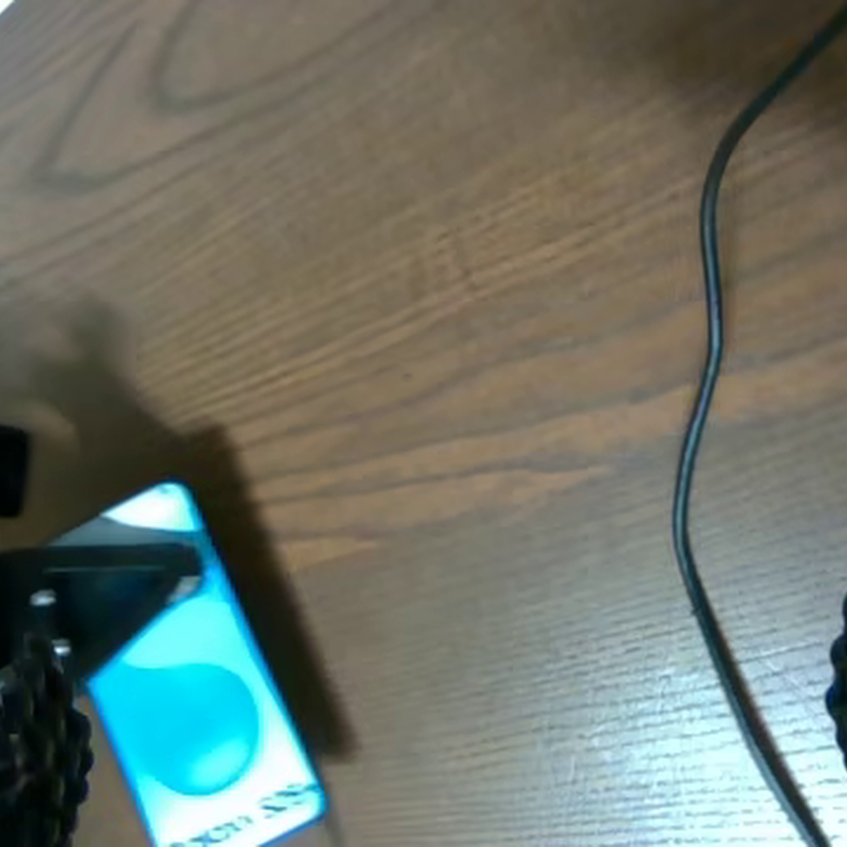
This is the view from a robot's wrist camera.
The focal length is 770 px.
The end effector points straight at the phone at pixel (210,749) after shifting 0.096 m left and 0.194 m down.
